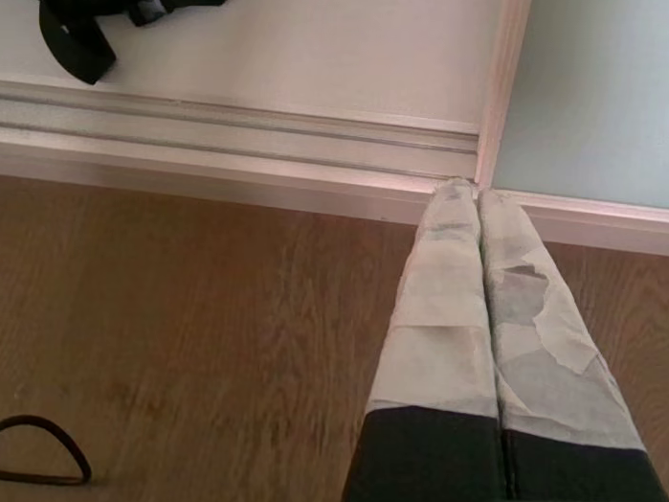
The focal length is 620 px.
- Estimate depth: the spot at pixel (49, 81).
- Approx. 0.818 m
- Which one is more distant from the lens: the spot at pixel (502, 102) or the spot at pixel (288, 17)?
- The spot at pixel (288, 17)
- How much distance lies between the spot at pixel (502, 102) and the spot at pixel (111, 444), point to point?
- Approx. 0.534 m
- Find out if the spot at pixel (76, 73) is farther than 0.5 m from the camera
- Yes
